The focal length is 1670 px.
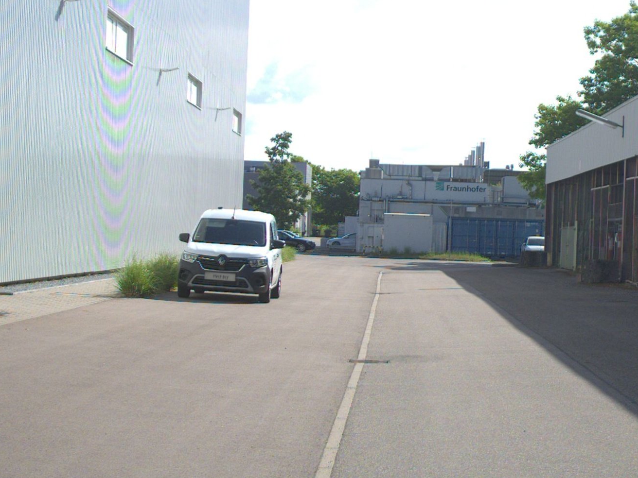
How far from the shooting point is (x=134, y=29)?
43513 millimetres

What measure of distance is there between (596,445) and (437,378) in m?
5.93

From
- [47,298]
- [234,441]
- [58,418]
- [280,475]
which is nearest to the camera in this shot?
[280,475]

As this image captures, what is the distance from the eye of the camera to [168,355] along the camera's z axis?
19.2 m

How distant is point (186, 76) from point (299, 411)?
3971cm

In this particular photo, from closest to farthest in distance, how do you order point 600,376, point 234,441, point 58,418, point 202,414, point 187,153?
point 234,441 → point 58,418 → point 202,414 → point 600,376 → point 187,153

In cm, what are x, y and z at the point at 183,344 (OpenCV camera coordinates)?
(-169, 131, 2091)

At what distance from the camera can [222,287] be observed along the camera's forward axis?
32.0 meters

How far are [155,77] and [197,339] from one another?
2540 cm

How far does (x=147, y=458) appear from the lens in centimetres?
1066

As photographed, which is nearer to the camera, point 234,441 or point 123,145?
point 234,441

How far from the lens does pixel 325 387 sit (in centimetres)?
1633

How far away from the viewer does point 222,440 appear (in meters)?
11.7

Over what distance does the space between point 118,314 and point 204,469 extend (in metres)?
16.0

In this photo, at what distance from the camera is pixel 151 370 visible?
55.6ft

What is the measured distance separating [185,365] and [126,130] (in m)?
24.9

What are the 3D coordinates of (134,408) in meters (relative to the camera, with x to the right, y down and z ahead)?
(-1.50, 1.37, 13.61)

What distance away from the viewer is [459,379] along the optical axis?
1742 cm

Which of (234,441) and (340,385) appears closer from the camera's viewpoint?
(234,441)

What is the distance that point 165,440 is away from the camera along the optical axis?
11.6 m

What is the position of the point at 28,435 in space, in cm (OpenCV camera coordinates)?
(-198, 133, 1138)

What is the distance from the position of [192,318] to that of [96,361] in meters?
8.33

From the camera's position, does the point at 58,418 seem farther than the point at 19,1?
No
